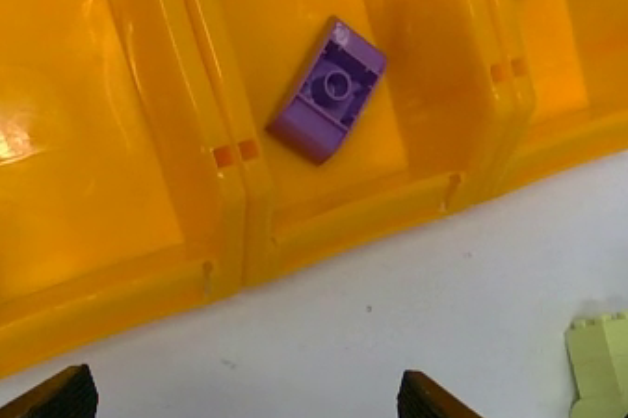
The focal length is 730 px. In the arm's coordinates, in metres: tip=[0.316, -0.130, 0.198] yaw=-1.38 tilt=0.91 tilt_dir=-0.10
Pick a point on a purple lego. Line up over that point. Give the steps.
Purple lego: at (342, 75)
Going straight down, the gripper lands at: (129, 328)
Gap right in the image ≈ 0.096 m
Gap up in the image ≈ 0.114 m
Image right, in the arm's axes = (cos(yaw), sin(yaw)) = (cos(-1.38), sin(-1.38)) = (0.190, -0.982)
Image up, in the arm's axes = (-sin(yaw), cos(yaw)) = (0.982, 0.190)
Move = gap right * image right + gap up * image up = 0.096 * (0.190, -0.982) + 0.114 * (0.982, 0.190) = (0.130, -0.073) m
Goal = tip + move = (0.316, -0.130) + (0.130, -0.073) = (0.446, -0.203) m
Length of the move = sqrt(0.130^2 + (-0.073)^2) = 0.149 m
Already lined up (within 0.02 m)? 0.149 >= 0.02, so no
